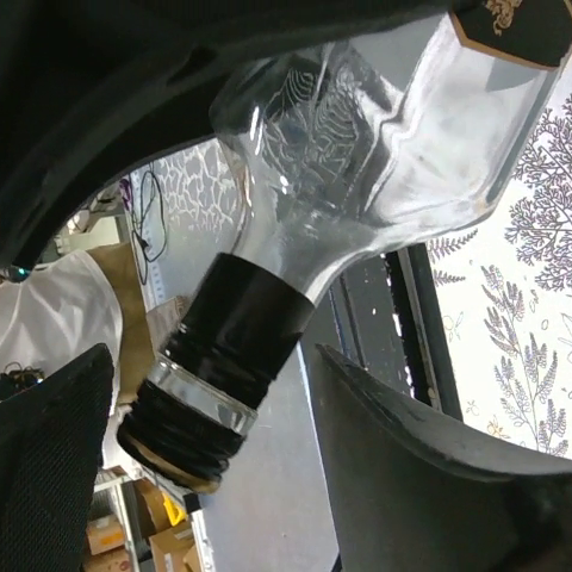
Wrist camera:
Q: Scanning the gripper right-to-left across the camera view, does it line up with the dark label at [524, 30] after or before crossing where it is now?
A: before
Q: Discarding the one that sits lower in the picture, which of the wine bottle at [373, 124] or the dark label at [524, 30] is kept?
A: the dark label
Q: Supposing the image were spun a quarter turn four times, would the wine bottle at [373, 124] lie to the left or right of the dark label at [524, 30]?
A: left
